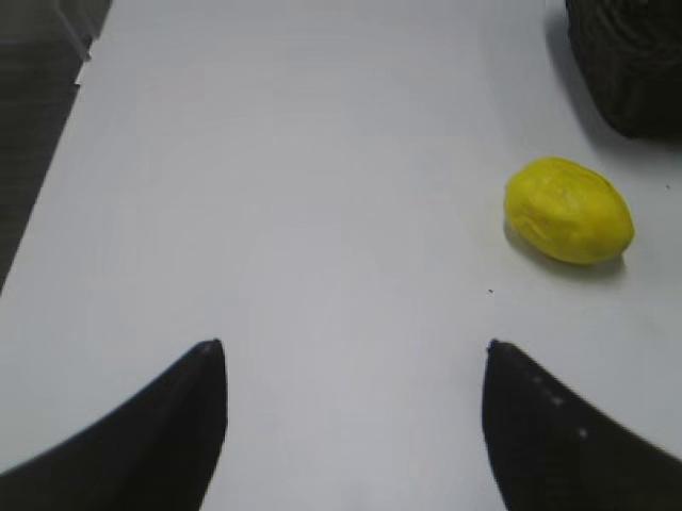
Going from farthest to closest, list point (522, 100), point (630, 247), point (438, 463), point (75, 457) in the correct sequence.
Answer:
point (522, 100) > point (630, 247) > point (438, 463) > point (75, 457)

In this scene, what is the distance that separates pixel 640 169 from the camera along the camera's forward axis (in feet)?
1.365

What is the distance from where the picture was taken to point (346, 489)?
0.989ft

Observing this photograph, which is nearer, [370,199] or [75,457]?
[75,457]

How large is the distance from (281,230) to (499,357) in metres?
0.305

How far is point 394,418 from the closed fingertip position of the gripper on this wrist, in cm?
21.7

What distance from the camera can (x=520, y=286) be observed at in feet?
1.202

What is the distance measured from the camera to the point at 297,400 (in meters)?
0.330

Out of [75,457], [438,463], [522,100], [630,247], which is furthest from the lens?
[522,100]

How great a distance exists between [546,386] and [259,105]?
1.393 feet

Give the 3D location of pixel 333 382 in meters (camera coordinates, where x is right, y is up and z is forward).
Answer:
(-0.007, -0.091, 0.335)

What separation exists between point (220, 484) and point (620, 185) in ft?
1.166

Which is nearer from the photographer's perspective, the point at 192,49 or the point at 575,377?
the point at 575,377

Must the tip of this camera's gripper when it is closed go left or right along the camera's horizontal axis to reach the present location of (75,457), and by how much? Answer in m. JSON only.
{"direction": "left", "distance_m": 0.040}

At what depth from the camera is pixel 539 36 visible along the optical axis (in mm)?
512

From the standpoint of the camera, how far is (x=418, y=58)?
1.653 ft

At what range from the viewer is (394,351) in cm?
34.4

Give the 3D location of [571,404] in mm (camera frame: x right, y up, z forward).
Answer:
(38, -28, 89)

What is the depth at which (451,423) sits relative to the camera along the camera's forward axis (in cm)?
31.9

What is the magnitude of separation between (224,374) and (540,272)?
304 millimetres

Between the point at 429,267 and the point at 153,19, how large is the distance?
39.9 centimetres

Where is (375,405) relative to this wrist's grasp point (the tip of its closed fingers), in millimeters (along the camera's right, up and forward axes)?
(17, -70, 207)

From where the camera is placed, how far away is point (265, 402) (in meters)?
0.329

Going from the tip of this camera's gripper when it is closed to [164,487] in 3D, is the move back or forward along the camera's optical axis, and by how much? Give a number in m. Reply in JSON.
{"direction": "back", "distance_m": 0.034}

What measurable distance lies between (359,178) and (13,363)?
27.8cm

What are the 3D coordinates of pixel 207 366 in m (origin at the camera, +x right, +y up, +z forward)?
(-0.027, -0.025, 0.105)

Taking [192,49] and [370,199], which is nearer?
[370,199]
